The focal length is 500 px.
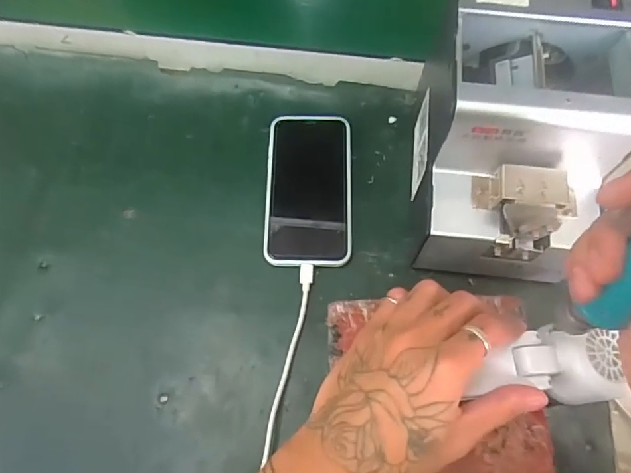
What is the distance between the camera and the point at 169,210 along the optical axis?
0.438m

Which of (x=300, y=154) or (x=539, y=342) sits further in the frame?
(x=300, y=154)

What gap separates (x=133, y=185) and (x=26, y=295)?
12.7 cm

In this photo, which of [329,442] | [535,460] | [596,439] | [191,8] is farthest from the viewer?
[191,8]

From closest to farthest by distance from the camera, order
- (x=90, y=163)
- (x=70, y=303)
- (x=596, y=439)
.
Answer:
1. (x=596, y=439)
2. (x=70, y=303)
3. (x=90, y=163)

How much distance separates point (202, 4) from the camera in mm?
709

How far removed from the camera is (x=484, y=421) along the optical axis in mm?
301

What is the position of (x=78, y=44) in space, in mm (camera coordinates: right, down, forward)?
(-244, -198, 510)

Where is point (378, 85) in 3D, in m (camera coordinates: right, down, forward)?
(0.063, -0.150, 0.490)

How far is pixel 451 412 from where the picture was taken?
0.281 metres

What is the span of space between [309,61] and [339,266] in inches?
8.66

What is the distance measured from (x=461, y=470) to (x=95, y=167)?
0.387 meters

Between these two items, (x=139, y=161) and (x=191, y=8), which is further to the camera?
(x=191, y=8)

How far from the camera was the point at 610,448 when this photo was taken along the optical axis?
363 mm

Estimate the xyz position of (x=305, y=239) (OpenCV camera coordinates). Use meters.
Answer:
(-0.008, 0.003, 0.421)

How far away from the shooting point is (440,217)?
352mm

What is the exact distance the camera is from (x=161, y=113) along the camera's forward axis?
47.1 centimetres

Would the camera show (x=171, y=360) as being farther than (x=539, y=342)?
Yes

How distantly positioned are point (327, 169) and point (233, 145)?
93 mm

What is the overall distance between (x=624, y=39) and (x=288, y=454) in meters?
0.353

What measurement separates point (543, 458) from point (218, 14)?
693mm

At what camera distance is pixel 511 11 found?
34.1 cm

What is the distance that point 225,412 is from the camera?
0.378 metres
